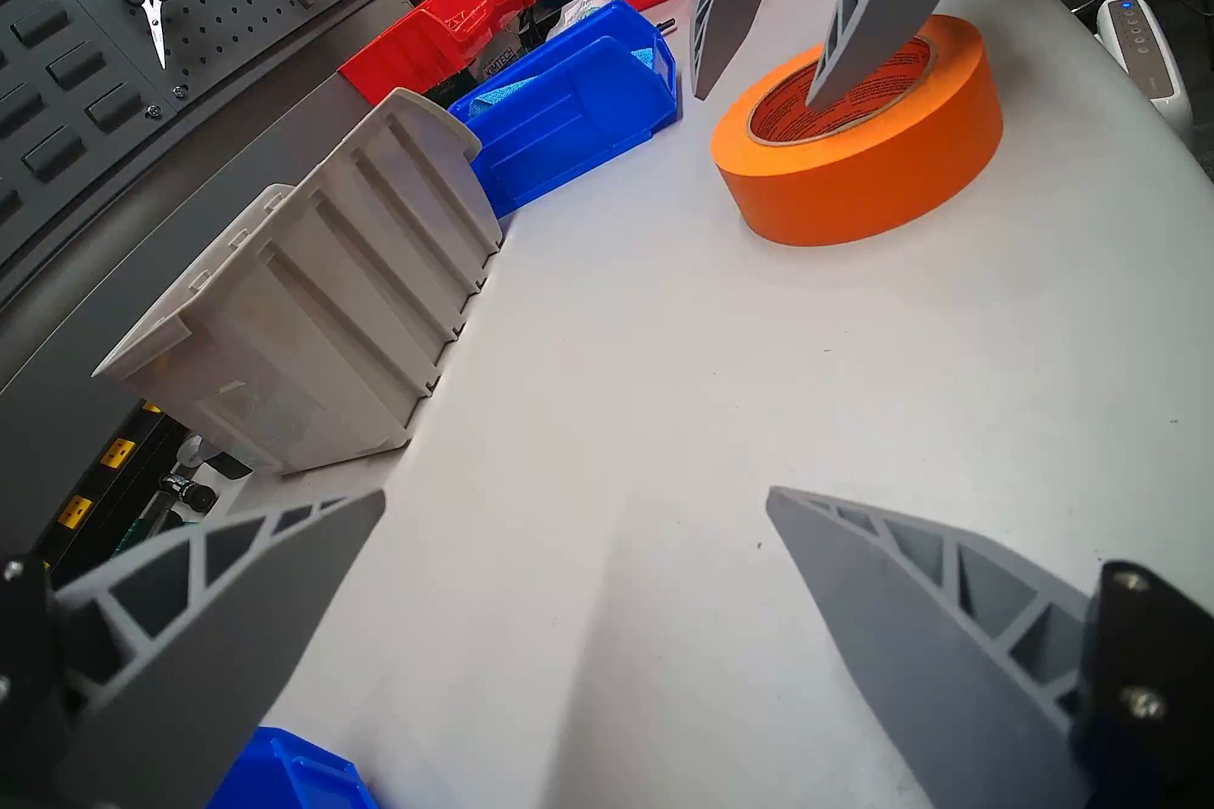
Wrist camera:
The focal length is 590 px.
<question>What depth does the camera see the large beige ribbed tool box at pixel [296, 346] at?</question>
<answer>26.1 cm</answer>
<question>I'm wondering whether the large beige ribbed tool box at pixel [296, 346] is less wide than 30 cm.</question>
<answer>yes</answer>
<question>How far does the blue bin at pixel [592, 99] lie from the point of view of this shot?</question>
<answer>39.1 cm</answer>
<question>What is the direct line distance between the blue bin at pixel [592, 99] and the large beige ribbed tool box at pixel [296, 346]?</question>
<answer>25.2 cm</answer>
